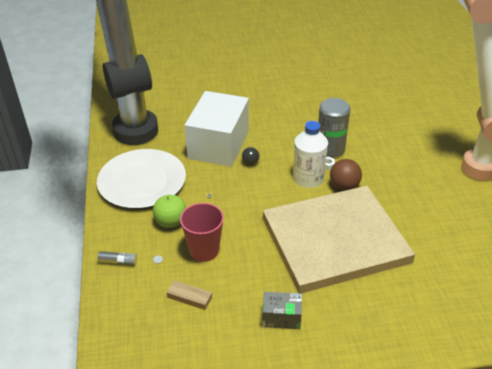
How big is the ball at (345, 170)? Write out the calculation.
Actual span ~ 6.3 cm
Opposite edges: (345, 159), (345, 190)
Apparent span = 190 - 159 = 31 px
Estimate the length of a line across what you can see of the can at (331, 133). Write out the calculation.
Actual span ~ 13.0 cm
Opposite edges: (330, 157), (335, 98)
Apparent span = sqrt((335 - 330)**2 + (157 - 98)**2) = 59 px
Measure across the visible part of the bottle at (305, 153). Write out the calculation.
Actual span ~ 6.6 cm
Opposite edges: (294, 153), (326, 155)
Apparent span = sqrt((326 - 294)**2 + (155 - 153)**2) = 32 px
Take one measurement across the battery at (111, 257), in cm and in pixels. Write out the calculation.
Actual span ~ 7.2 cm
Opposite edges: (97, 256), (136, 259)
Apparent span = sqrt((136 - 97)**2 + (259 - 256)**2) = 39 px
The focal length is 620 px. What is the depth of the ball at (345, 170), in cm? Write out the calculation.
Distance from the camera = focal length * actual span / apparent span = 620 * 6.3 / 31 = 126.0 cm
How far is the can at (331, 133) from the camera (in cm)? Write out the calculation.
Distance from the camera = focal length * actual span / apparent span = 620 * 13.0 / 59 = 136.6 cm
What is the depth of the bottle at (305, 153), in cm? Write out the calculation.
Distance from the camera = focal length * actual span / apparent span = 620 * 6.6 / 32 = 127.9 cm
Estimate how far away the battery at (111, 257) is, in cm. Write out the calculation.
Distance from the camera = focal length * actual span / apparent span = 620 * 7.2 / 39 = 114.5 cm
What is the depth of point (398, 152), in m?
1.390
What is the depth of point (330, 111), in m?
1.301
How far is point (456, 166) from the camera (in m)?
1.353
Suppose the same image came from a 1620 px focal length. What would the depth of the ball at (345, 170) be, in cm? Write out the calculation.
Distance from the camera = focal length * actual span / apparent span = 1620 * 6.3 / 31 = 329.2 cm
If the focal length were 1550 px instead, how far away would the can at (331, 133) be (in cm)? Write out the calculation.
Distance from the camera = focal length * actual span / apparent span = 1550 * 13.0 / 59 = 341.5 cm
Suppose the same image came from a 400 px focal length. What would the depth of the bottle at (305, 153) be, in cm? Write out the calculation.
Distance from the camera = focal length * actual span / apparent span = 400 * 6.6 / 32 = 82.5 cm
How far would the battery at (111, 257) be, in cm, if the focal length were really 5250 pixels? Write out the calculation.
Distance from the camera = focal length * actual span / apparent span = 5250 * 7.2 / 39 = 969.2 cm
